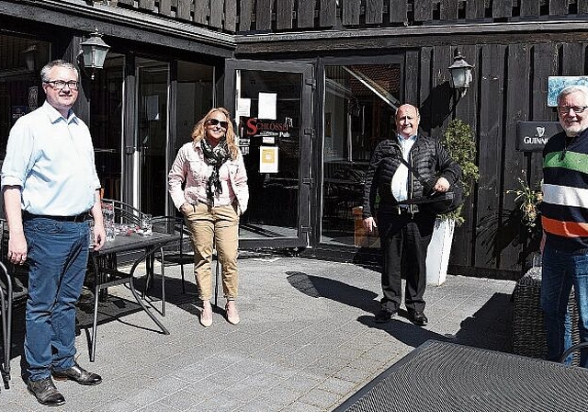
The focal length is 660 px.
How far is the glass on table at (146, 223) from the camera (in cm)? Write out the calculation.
Edge pixels: (146, 214), (146, 236)
Physical span ~ 16.7 cm
Span in pixels = 236 - 214 = 22 px
Depth = focal length * physical span / span in pixels = 660 * 16.7 / 22 = 501.0 cm
